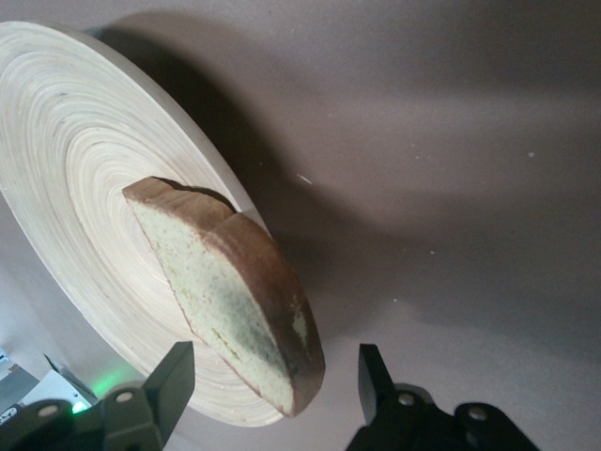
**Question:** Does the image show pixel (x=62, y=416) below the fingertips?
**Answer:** Yes.

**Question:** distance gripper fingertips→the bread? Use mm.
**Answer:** 43 mm.

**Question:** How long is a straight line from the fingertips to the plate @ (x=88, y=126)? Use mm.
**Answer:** 191 mm.

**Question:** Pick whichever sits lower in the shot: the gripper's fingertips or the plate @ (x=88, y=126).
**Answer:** The gripper's fingertips.

